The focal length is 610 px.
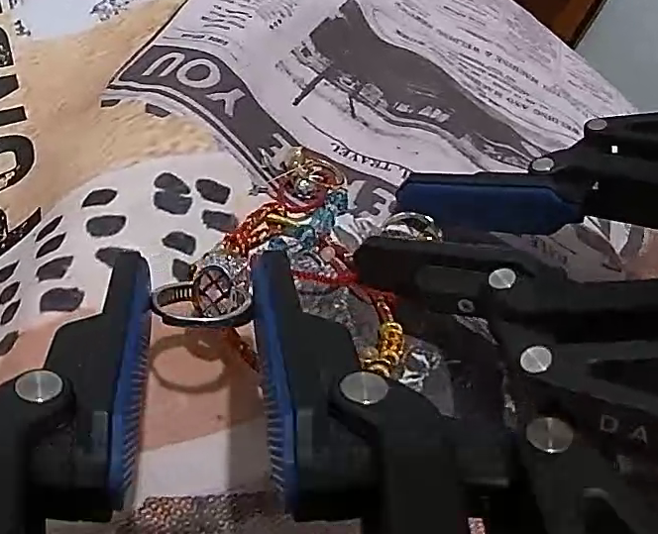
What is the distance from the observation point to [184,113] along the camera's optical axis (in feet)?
0.638

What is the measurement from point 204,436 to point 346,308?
57 millimetres

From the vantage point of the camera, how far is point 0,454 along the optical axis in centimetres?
6.5

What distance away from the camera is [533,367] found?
120mm

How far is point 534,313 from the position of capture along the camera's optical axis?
133mm

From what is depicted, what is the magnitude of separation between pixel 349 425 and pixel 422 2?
32.1 centimetres

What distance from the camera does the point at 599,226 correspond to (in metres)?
0.243

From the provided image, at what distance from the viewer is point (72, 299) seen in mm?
150

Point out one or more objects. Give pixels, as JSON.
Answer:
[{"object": "silver ring", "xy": [209, 295]}]

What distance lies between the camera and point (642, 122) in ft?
0.590

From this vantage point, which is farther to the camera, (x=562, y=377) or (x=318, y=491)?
(x=562, y=377)

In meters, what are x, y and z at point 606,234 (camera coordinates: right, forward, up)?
(0.123, 0.251, 0.008)

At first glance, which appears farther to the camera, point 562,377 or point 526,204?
point 526,204

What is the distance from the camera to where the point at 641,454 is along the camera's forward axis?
0.107 meters

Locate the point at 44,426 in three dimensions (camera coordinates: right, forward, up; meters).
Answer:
(-0.036, 0.073, -0.023)

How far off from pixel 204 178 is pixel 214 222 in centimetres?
1.5

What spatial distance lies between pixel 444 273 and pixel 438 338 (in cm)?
2.5

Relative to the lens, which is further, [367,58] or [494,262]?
[367,58]
